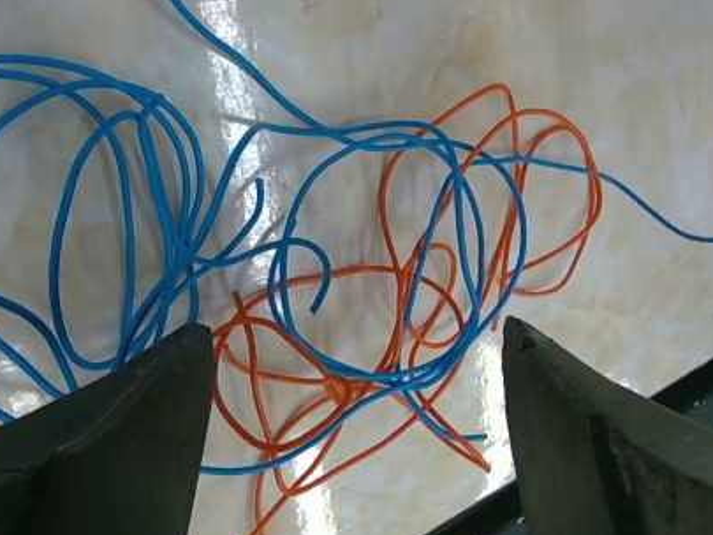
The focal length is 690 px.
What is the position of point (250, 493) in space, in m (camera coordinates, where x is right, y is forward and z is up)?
(-0.033, 0.218, -0.071)

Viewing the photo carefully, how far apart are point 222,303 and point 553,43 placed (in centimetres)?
14.4

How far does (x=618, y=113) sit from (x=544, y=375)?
0.183 meters

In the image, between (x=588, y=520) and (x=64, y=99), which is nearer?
(x=588, y=520)

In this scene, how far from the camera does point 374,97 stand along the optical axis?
0.203 m

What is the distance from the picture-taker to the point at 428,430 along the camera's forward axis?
0.253m

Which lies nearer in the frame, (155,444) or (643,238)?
(155,444)

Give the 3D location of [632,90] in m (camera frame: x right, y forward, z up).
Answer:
(0.107, 0.265, 0.069)

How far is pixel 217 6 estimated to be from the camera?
17.1cm

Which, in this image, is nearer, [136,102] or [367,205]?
[136,102]

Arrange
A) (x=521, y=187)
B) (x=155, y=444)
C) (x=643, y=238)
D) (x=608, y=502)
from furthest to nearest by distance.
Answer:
1. (x=643, y=238)
2. (x=521, y=187)
3. (x=155, y=444)
4. (x=608, y=502)

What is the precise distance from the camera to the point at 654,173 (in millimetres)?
286

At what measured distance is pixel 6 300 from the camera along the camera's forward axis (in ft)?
0.535

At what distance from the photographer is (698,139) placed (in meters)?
0.297

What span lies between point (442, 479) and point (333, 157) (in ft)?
0.446

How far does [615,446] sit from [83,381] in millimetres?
140

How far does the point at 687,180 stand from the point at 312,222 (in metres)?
0.187

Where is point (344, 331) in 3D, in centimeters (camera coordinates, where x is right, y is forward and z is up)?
(-0.4, 22.0, -2.0)

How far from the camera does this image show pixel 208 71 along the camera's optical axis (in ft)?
0.573

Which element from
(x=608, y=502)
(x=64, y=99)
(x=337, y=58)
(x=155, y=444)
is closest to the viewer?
(x=608, y=502)

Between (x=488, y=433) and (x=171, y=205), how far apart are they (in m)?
0.160

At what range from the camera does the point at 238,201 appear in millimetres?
189

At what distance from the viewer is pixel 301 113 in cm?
19.2
